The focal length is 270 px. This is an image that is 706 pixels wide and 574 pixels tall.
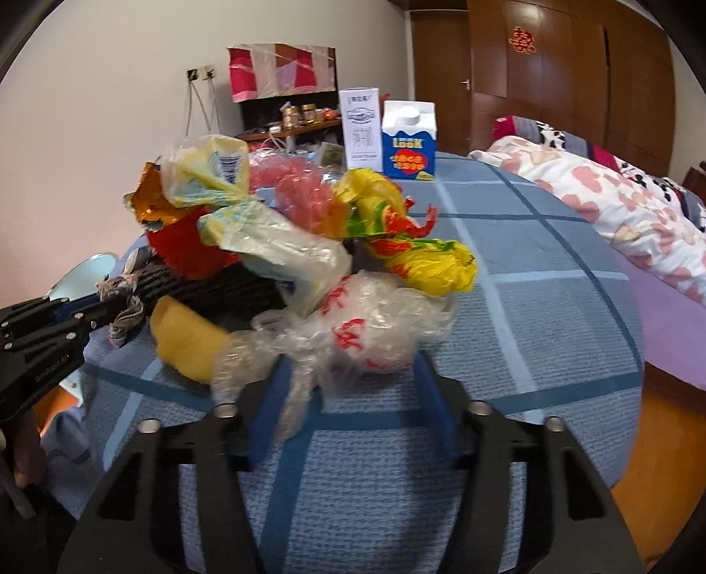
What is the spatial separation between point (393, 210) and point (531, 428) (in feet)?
0.44

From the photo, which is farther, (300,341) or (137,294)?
(137,294)

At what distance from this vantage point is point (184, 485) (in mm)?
80

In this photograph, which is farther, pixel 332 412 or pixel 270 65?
pixel 270 65

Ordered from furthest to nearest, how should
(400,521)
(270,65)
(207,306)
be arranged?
(270,65)
(207,306)
(400,521)

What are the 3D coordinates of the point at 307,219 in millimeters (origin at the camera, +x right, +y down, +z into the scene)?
(-21, -36, 137)

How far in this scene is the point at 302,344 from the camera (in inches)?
4.62

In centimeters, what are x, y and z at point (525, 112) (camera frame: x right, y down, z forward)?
(197.7, -198.2, 207.6)

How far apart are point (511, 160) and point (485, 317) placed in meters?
0.70

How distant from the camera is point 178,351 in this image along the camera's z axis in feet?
0.39

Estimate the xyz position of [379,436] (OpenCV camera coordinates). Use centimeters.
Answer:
(1.3, 6.2, 10.4)

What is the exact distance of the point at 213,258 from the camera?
0.501ft

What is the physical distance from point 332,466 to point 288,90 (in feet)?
6.17

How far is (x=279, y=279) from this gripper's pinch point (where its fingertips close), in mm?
55

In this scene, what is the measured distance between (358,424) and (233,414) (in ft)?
0.19

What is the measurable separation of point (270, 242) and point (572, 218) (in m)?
0.34

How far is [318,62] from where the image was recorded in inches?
56.49

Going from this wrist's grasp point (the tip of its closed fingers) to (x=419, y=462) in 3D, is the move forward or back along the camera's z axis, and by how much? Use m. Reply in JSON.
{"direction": "back", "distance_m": 0.038}

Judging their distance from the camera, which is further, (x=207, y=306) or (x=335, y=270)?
(x=207, y=306)

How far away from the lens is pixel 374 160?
37.6 centimetres

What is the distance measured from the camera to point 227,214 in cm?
11.9

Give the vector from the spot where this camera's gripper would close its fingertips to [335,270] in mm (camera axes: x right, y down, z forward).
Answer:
(-7, -46, 1)

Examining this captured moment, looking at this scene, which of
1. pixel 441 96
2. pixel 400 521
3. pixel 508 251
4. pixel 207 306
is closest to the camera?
pixel 400 521

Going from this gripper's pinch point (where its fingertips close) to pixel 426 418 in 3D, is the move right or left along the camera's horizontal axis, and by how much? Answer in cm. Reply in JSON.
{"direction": "right", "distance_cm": 3.3}

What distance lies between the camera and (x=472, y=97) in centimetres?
239.8

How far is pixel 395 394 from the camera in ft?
0.40

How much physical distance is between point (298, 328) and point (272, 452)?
58mm
